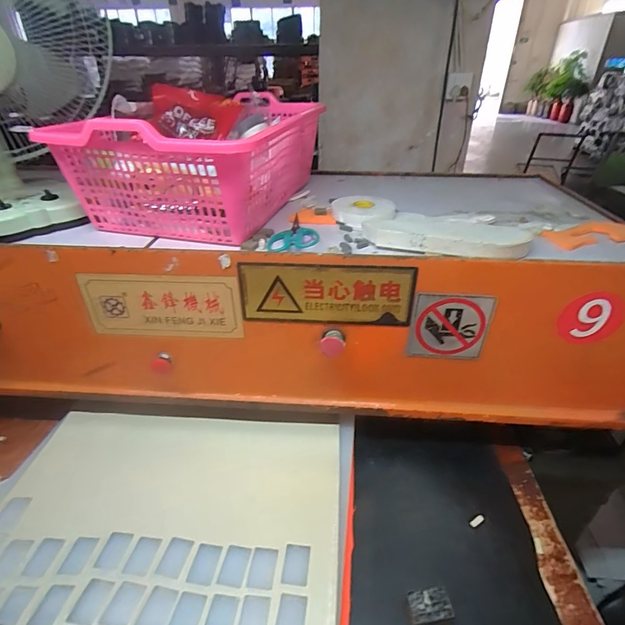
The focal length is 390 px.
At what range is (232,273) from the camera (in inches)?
24.60

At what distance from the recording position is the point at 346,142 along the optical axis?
1671 millimetres

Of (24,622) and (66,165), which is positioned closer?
(24,622)

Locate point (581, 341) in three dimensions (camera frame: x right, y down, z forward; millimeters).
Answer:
(446, 48, 643)

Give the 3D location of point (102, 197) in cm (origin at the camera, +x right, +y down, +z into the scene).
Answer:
(-35.8, -19.6, 66.3)

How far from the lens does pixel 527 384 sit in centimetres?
68.7

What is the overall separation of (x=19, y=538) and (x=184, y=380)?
338 mm

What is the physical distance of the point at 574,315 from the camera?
617 mm

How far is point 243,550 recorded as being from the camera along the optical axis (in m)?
0.59

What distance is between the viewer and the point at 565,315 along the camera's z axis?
61.8 centimetres

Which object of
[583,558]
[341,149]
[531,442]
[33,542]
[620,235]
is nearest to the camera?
[33,542]

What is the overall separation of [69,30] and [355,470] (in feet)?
3.90

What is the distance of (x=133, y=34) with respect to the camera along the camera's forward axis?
2.10 metres

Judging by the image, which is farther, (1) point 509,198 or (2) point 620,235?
(1) point 509,198

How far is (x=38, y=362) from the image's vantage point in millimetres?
753

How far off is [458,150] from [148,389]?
4.810 feet

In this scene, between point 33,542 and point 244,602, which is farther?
point 33,542

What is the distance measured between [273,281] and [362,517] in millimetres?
436

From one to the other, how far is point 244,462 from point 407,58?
1.48m

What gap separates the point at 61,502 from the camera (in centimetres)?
66.0

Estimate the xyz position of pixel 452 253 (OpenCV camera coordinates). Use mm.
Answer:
(218, -92, 605)

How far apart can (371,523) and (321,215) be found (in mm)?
562

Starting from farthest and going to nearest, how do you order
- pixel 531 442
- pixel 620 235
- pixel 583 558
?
1. pixel 583 558
2. pixel 531 442
3. pixel 620 235
